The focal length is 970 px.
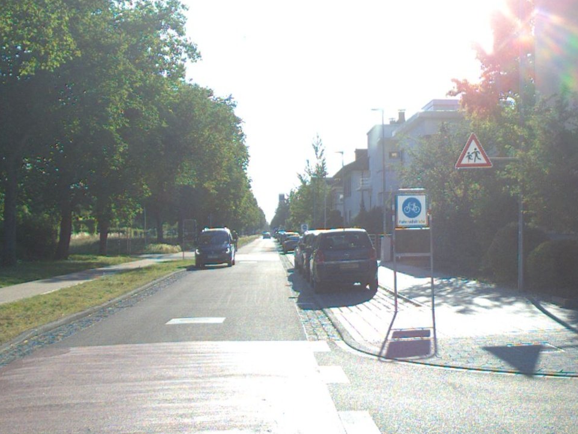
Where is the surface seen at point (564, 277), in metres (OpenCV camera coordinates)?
(6.06, 1.27, 20.88)

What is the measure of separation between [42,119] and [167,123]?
17.8 meters

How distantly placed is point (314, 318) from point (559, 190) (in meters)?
5.36

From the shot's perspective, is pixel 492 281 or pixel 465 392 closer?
pixel 465 392

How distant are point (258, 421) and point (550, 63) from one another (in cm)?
2449

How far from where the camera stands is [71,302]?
927 inches

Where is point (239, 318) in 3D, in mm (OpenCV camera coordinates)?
(-936, 1845, 18692)

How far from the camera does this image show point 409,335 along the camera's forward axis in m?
14.6

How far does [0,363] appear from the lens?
13.1m

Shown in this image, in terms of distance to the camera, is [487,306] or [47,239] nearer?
[487,306]

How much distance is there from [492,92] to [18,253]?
73.1 feet

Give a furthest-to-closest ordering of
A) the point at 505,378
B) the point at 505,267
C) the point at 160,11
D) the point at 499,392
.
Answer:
the point at 160,11
the point at 505,267
the point at 505,378
the point at 499,392

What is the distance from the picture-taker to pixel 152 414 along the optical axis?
842 cm

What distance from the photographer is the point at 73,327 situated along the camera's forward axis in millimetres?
18438

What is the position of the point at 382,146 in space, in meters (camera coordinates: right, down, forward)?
(7.57, -5.39, 78.15)

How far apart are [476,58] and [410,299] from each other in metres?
28.6

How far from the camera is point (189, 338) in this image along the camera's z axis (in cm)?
1504

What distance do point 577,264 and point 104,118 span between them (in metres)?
23.2

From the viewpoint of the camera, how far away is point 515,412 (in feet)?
26.5

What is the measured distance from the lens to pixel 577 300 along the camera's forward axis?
1800 cm

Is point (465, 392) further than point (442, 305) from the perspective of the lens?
No

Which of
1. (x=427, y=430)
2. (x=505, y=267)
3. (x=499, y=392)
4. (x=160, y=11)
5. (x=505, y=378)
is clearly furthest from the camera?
(x=160, y=11)

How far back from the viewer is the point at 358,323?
17.0 m
